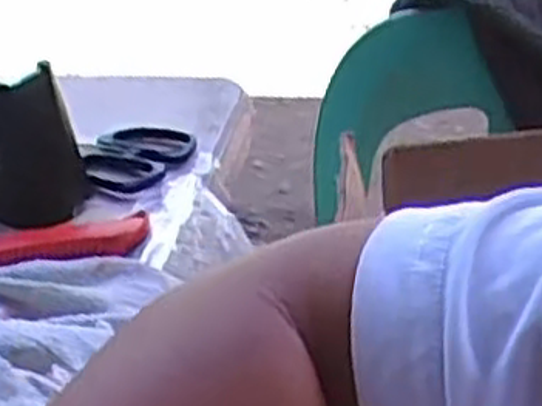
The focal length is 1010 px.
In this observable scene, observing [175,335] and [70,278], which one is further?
[70,278]

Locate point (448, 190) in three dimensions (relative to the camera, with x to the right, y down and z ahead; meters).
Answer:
(0.128, -0.009, 0.720)

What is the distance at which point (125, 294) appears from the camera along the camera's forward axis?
59.3cm

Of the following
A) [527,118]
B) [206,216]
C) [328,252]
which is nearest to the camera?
[328,252]

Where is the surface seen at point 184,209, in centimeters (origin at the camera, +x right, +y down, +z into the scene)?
(-5.7, 0.4, 68.2)

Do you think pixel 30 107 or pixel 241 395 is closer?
pixel 241 395

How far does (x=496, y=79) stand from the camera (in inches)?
33.10

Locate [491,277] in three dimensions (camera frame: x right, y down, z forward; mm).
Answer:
(51, 17, 233)

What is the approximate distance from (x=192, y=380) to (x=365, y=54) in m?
0.613

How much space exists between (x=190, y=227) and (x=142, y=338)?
42.8 cm

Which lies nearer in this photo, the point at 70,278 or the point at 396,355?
the point at 396,355

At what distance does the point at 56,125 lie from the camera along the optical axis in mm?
667

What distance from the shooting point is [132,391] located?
0.761ft

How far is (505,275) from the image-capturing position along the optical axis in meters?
0.232

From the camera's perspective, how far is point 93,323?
0.569 m

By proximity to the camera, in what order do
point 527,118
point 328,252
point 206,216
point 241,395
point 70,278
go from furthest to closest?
point 527,118, point 206,216, point 70,278, point 328,252, point 241,395

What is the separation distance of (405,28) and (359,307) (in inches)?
23.58

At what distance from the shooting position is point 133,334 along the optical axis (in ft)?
0.829

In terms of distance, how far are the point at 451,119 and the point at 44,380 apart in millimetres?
442

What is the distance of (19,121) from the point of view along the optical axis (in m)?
0.653

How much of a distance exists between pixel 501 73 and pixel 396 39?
101 millimetres

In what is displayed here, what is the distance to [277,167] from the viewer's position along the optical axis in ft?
7.193

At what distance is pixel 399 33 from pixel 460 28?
55 mm
